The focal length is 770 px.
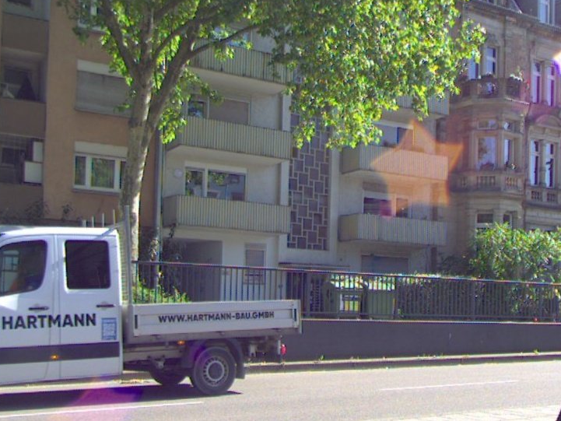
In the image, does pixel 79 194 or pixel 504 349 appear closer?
pixel 504 349

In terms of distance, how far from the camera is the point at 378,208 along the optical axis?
3188 centimetres

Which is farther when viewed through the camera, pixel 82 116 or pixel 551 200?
pixel 551 200

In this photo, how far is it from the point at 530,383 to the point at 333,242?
28.0 metres

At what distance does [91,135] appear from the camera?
90.4ft

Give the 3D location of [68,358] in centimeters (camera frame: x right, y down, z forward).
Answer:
(-282, 189, 1010)

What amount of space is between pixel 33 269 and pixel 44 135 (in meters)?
17.9

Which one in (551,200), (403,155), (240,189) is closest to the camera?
(240,189)

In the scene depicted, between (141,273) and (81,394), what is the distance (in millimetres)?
1789

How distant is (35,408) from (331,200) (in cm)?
2362

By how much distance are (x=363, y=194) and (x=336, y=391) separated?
76.2ft

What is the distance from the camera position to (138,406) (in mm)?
9141

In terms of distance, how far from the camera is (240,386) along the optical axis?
1119 centimetres

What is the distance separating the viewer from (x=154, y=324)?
10699 mm

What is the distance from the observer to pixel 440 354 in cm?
1699

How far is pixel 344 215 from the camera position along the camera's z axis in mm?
31869

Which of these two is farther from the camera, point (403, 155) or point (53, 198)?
point (403, 155)

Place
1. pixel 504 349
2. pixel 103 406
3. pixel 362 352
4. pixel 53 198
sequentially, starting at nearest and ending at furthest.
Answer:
1. pixel 103 406
2. pixel 362 352
3. pixel 504 349
4. pixel 53 198

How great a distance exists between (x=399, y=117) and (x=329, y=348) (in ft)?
65.5

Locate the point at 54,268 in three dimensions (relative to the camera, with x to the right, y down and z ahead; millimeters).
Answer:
(-3005, 742, 10187)

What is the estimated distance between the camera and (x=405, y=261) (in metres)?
34.2

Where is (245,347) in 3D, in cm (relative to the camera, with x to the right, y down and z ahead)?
(-52, 198, 1137)

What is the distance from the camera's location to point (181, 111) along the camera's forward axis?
91.1ft
